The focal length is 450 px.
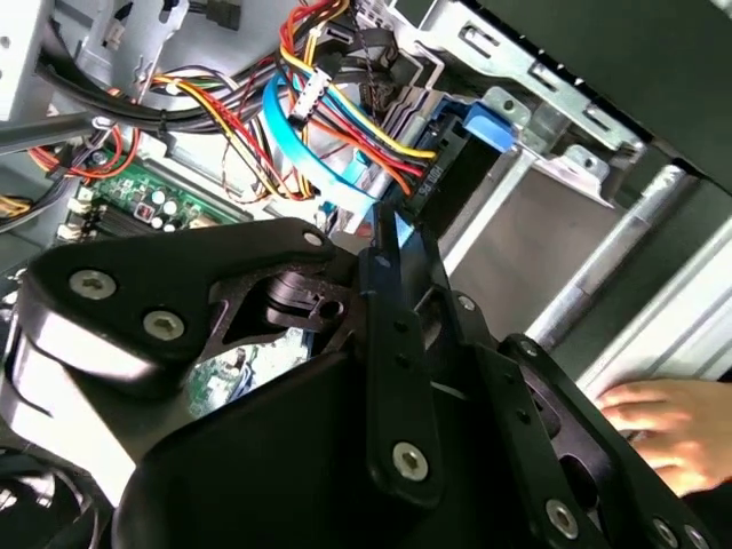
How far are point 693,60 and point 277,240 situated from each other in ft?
0.431

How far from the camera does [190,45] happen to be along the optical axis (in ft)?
0.905

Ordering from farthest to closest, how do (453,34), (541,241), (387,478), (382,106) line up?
(382,106), (541,241), (453,34), (387,478)

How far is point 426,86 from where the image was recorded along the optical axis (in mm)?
191

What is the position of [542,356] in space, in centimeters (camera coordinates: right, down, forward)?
(4.8, 2.3, 12.1)

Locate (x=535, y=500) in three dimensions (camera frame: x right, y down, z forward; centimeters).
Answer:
(2.6, 3.5, 6.8)

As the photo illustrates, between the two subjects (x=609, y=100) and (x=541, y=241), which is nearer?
(x=609, y=100)

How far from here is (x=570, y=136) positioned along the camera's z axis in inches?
6.19

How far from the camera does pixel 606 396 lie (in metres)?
0.389

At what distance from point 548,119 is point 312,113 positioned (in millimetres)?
82

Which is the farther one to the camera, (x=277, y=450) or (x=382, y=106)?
(x=382, y=106)

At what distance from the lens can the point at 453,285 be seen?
12.48 inches

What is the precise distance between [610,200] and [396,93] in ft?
0.504

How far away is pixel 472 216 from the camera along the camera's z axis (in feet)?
0.554

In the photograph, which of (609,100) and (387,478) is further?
(609,100)

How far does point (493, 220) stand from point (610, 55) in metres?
0.181

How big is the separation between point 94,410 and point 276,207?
0.256 m

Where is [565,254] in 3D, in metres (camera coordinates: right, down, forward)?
(0.093, -0.008, 0.209)

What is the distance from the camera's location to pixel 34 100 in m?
0.209

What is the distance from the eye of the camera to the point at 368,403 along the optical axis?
7.4 centimetres

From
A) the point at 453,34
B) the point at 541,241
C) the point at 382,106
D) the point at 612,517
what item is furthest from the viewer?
the point at 382,106

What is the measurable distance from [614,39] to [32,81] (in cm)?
23.2

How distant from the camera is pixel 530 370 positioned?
0.371 feet
